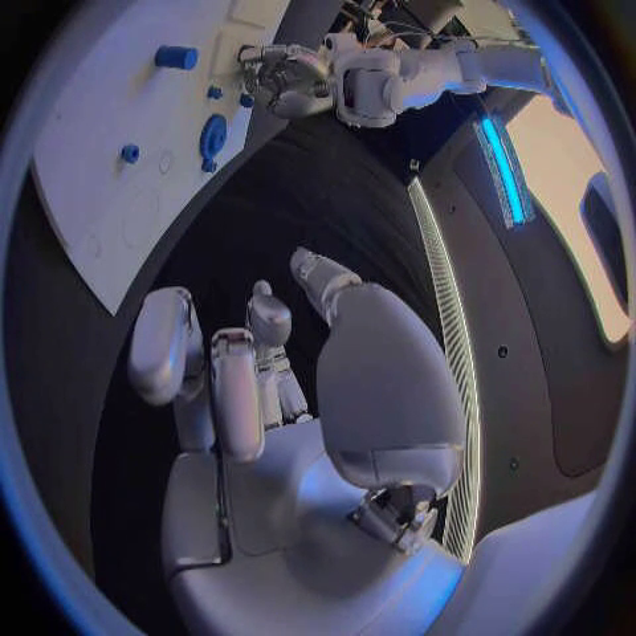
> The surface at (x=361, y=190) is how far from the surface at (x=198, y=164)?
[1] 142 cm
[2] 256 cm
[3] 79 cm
1
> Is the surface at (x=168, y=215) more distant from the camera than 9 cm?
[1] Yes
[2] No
1
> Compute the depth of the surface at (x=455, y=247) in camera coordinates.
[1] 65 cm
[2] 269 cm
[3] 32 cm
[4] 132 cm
4
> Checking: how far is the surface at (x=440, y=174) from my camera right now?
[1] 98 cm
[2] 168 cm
2
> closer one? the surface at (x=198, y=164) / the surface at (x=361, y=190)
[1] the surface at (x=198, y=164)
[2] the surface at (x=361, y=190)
1
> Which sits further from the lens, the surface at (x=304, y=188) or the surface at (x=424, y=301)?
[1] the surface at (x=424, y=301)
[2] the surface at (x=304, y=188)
1
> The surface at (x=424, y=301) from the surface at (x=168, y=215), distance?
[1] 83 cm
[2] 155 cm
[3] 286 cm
2
